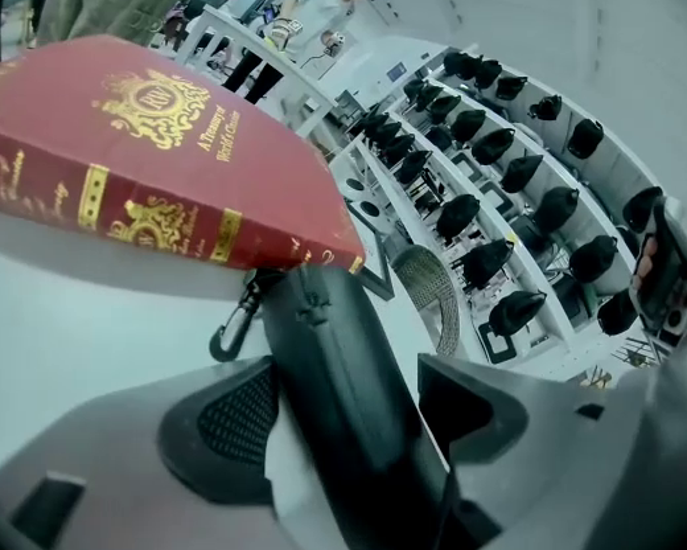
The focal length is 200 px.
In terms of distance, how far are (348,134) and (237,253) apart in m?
5.271

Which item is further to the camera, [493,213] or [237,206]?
[493,213]

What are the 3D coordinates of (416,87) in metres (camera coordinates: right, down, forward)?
(0.540, -1.382, 1.064)

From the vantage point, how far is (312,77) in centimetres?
268.3

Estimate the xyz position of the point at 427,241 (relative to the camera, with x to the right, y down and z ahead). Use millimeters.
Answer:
(497, -196, 1111)

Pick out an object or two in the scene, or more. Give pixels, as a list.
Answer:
- black clip (231,327)
- case (341,388)
- book (119,148)

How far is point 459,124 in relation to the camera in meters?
0.883

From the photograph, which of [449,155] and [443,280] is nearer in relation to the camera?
[443,280]

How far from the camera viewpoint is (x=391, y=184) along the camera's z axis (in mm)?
1254

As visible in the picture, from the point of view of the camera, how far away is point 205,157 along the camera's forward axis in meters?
0.084

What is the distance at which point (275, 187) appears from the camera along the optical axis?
0.386ft

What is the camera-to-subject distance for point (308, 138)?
7.718ft

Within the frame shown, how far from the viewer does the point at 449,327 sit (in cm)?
81.2

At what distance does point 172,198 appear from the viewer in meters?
0.064

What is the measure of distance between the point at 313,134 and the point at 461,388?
327.8 centimetres

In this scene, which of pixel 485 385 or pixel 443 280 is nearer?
pixel 485 385

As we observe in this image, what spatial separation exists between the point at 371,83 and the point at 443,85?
3.482 meters

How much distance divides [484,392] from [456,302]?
0.867 metres
